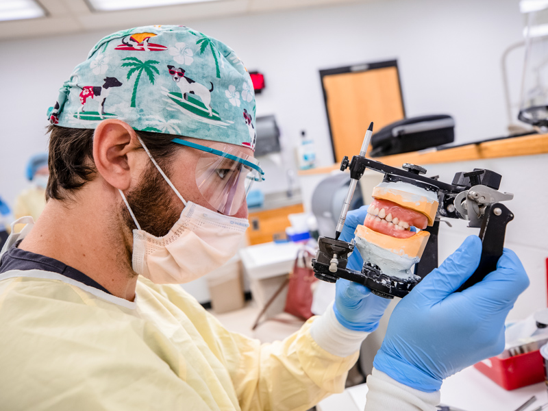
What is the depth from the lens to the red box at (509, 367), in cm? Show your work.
Edges: (476, 368), (543, 358)
Physical span across the line of sight ≈ 17.8 cm
Span in pixels = √((543 − 476)² + (368 − 358)²) = 68 px
Focal length ≈ 360 px
Distance = focal length × physical span ÷ span in pixels = 360 × 17.8 ÷ 68 = 94.2 cm
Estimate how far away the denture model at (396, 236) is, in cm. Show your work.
Edges: (418, 186), (382, 272)
Physical span across the line of sight ≈ 20.3 cm
Span in pixels = √((418 − 382)² + (272 − 186)²) = 93 px
Distance = focal length × physical span ÷ span in pixels = 360 × 20.3 ÷ 93 = 78.6 cm
